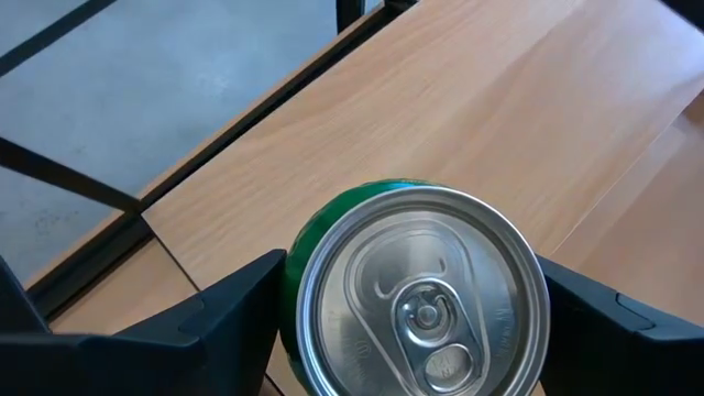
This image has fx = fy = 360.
- What is the distance between the camera and point (x=678, y=22)? Answer in cm.
- About 27.6 cm
- I want the one farther from the camera, point (x=219, y=299) or point (x=428, y=168).
- Point (x=428, y=168)
- Identify the one closer to the camera: point (x=543, y=33) or point (x=358, y=331).
- Point (x=358, y=331)
- Tell me if point (x=383, y=299) is beyond 3 cm from the camera.
- Yep
- How far does the camera sit from point (x=376, y=245)? Answer in cm.
- About 8.1 cm
- Distance of point (x=678, y=22) relative to point (x=383, y=299)? Answer in cm.
- About 35.5 cm
- Can you estimate how far point (x=428, y=168) is from point (x=358, y=331)? Answer in cm.
- About 17.5 cm
